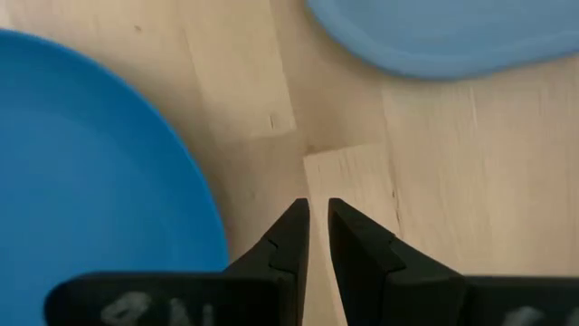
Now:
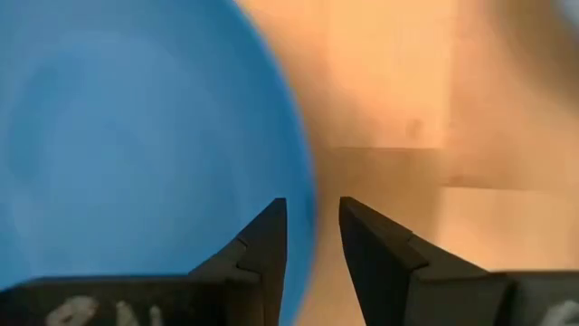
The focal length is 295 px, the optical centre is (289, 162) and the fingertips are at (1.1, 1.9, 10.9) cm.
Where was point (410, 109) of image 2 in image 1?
[265, 105]
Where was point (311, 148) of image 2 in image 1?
[196, 160]
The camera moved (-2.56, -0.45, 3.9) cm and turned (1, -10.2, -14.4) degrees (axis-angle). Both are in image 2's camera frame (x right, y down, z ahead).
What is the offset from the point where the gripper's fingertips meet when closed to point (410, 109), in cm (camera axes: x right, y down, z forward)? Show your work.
Match in image 1: (265, 105)
Lens distortion: small
With the camera's turn undone = (265, 105) rotated by (-1, 10.2, 14.4) degrees = (331, 112)
Disparity in x = 331 - 410 = -79 px
Pixels from centre = 331 - 289 = 42 px
Depth = (focal length * move right - pixels from centre * move ahead) / disparity = (295 * (-2.56) - 42 * 3.9) / (-79) = (-755.2 - 163.8) / (-79) = -919 / (-79) = 11.6 cm
Right of the camera = (x - centre x) * depth / focal length = (410 - 289) * 11.6 / 295 = 4.8 cm
Down from the camera = (y - centre y) * depth / focal length = (109 - 162) * 11.6 / 295 = -2.1 cm
From the fingertips = (right, down, depth) - fingertips = (4.8, -2.1, 11.6) - (1.1, 1.9, 10.9) = (3.7, -4.0, 0.7) cm
Between the fingers? no
